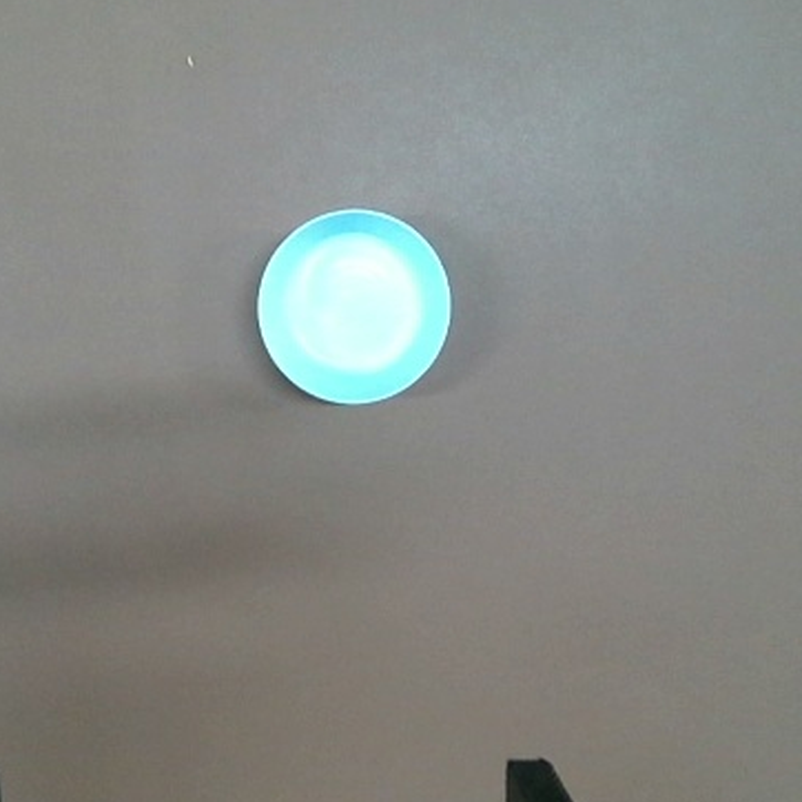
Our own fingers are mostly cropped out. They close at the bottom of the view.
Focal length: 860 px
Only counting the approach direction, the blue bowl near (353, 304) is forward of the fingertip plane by 41.4 centimeters.
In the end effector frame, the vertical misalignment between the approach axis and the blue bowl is 11.7 centimeters up.
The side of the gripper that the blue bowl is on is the right.
